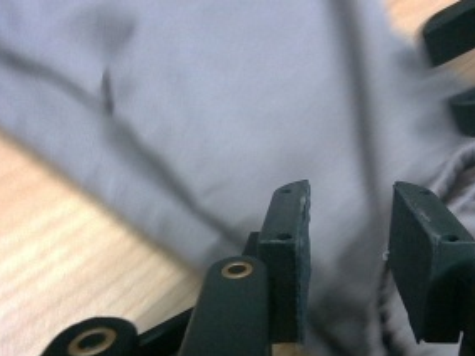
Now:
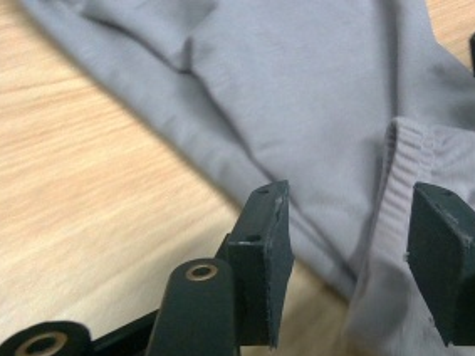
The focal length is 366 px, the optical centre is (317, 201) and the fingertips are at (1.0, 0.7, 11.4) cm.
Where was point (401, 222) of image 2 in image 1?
[241, 127]
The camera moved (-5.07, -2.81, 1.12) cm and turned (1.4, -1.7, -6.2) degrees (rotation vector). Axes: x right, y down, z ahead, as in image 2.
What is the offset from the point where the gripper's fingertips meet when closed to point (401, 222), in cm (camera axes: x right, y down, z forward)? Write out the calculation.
In image 1: (241, 127)
Lens distortion: small
With the camera's turn undone = (241, 127) rotated by (-1.4, 1.7, 6.2) degrees = (260, 130)
Parallax in x = 260 - 401 = -141 px
Pixels from centre = 260 - 317 = -57 px
Depth = (focal length * move right - pixels from centre * move ahead) / parallax = (366 * (-5.07) - (-57) * 1.12) / (-141) = (-1855.62 - (-63.84)) / (-141) = -1791.78 / (-141) = 12.7 cm
Right of the camera = (x - centre x) * depth / focal length = (401 - 317) * 12.7 / 366 = 2.9 cm
Down from the camera = (y - centre y) * depth / focal length = (222 - 201) * 12.7 / 366 = 0.7 cm
Offset = (right, down, depth) - fingertips = (2.9, 0.7, 12.7) - (1.0, 0.7, 11.4) = (1.9, 0.0, 1.3) cm
Between the fingers? maybe
